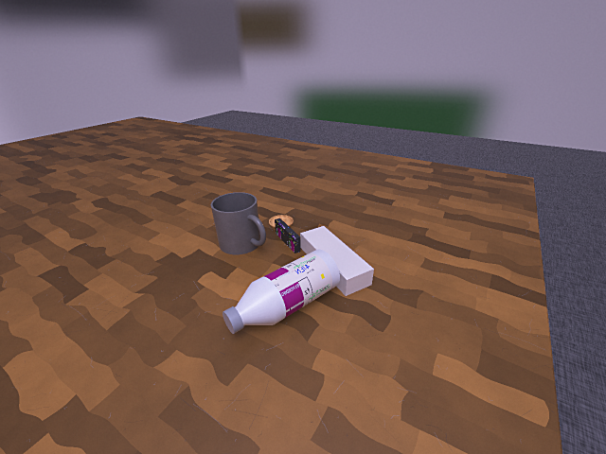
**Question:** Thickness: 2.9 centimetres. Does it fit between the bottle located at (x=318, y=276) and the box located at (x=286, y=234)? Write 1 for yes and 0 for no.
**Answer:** 1

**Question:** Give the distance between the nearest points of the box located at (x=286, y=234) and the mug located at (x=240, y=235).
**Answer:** 3.1 centimetres

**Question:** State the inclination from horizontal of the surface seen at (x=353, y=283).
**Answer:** 90 degrees

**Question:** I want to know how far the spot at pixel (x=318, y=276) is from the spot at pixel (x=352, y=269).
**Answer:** 6.5 centimetres

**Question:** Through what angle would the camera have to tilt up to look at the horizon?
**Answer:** 32 degrees

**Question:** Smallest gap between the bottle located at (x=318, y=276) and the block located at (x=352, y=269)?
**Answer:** 0.6 centimetres

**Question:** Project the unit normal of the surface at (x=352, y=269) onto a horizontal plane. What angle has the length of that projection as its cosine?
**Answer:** 90 degrees

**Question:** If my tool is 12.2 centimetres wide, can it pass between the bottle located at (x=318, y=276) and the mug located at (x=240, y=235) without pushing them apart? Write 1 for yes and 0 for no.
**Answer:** 0

